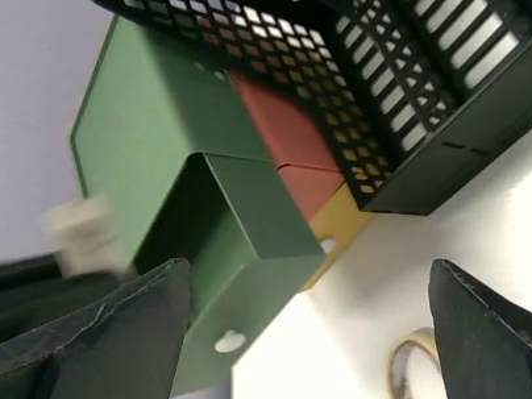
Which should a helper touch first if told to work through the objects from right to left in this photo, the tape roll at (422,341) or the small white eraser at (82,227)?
the tape roll
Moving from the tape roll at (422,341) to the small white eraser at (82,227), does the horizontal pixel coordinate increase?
no
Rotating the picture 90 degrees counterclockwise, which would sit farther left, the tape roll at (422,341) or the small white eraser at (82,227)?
the small white eraser
